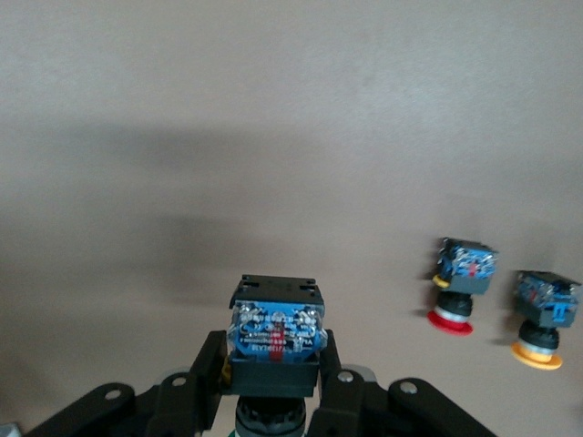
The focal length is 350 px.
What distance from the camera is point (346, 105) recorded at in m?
0.27

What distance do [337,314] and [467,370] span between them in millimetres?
145

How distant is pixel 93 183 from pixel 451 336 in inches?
13.61

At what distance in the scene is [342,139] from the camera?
27.9 centimetres

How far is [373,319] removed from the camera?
0.32 meters

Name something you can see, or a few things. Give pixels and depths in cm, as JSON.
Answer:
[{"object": "red-capped button", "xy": [452, 283], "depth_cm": 28.5}, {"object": "yellow-capped button", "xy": [545, 319], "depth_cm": 28.6}]

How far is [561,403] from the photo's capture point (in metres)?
0.35

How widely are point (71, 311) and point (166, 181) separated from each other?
0.16m

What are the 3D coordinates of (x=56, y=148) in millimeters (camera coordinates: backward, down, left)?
(-279, -57, 190)

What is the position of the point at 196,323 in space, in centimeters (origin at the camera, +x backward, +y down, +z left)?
(-32.4, 9.6, 9.0)

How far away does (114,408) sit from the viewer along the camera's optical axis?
10.1 cm

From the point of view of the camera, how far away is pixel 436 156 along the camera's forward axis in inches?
11.15

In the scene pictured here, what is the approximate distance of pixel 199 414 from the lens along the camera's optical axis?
11.2cm

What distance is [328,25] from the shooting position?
0.26 meters

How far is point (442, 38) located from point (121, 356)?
388mm

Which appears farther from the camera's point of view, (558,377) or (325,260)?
(558,377)

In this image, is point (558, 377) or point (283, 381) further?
point (558, 377)

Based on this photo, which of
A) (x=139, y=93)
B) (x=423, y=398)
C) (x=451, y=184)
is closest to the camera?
(x=423, y=398)
